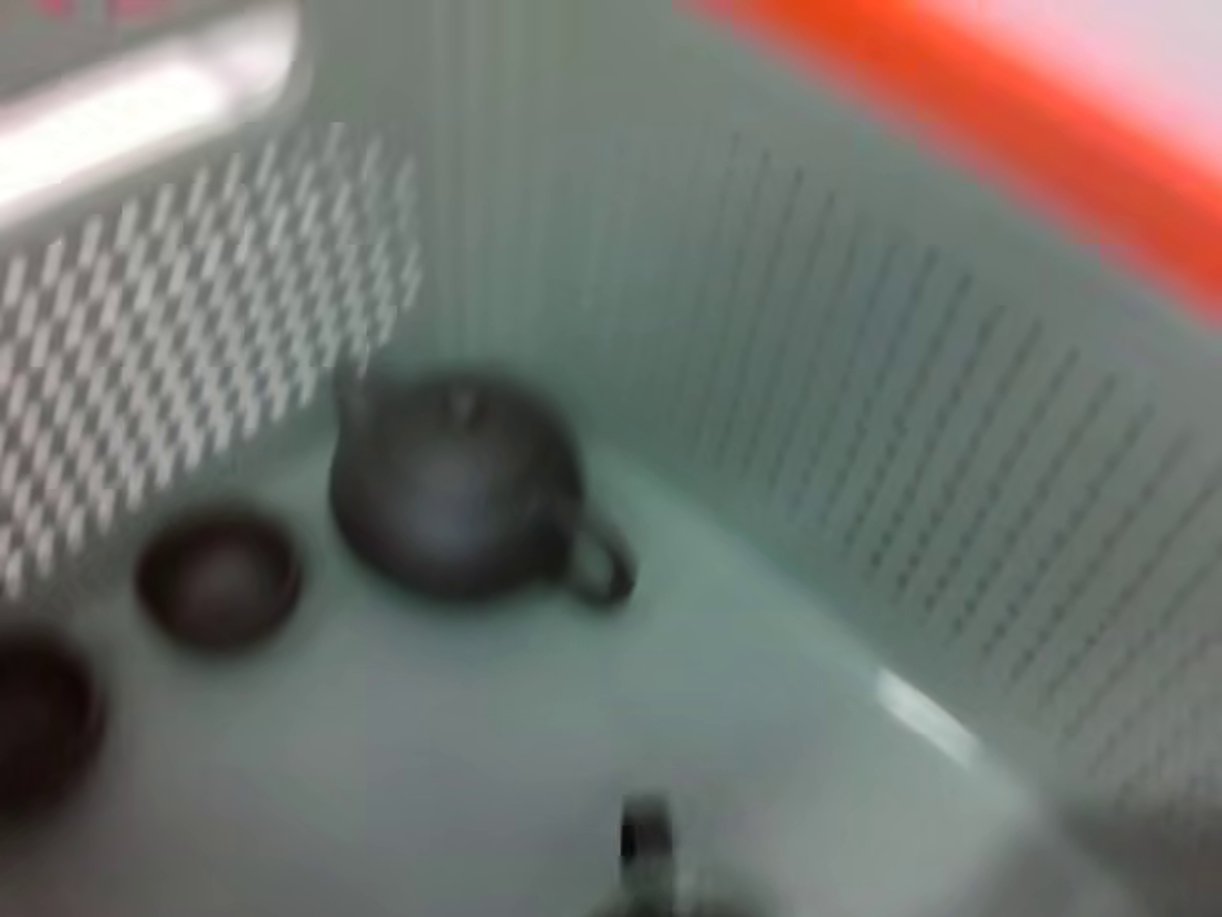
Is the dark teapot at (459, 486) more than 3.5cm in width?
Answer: Yes.
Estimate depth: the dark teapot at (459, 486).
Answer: Around 35.3cm.
